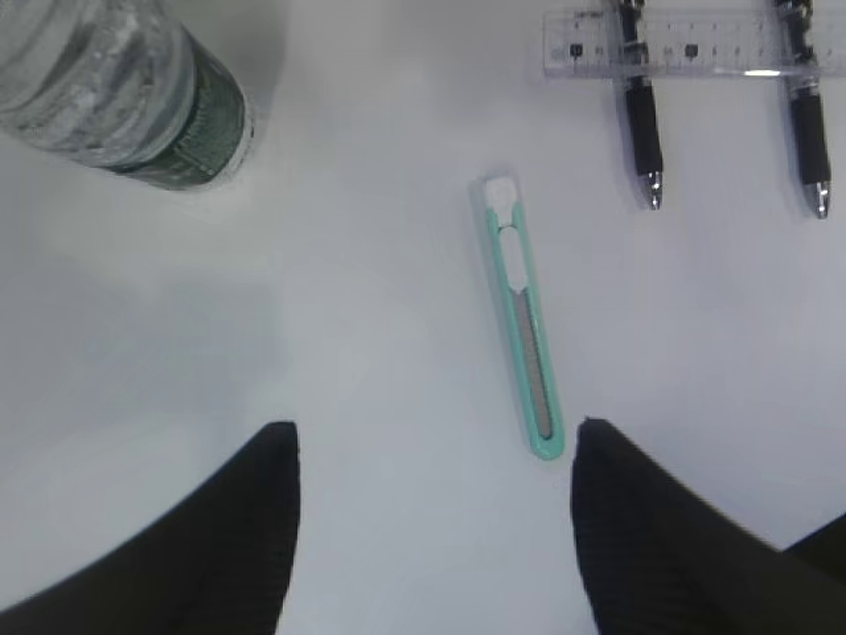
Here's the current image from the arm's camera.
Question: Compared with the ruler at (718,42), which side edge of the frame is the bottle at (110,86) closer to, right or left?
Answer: left

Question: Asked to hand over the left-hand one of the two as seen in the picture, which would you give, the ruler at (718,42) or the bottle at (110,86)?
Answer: the bottle

